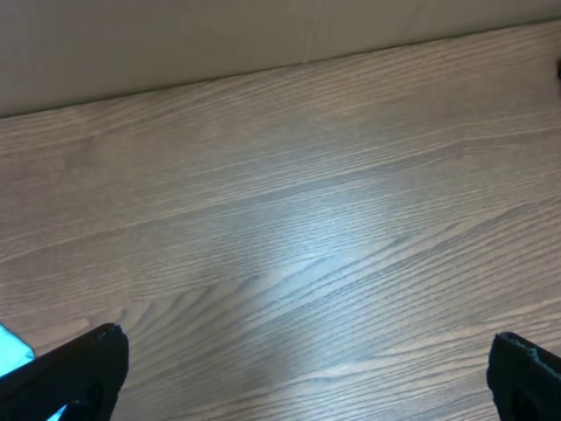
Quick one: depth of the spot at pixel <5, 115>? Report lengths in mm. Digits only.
482

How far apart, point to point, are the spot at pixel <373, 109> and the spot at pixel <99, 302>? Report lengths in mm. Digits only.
401

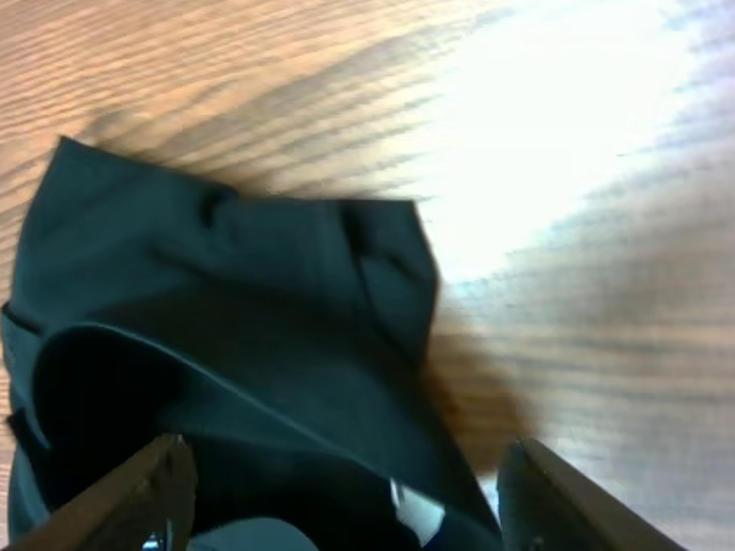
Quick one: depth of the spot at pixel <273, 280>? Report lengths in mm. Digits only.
255

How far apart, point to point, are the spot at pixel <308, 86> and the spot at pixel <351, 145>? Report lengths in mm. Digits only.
33

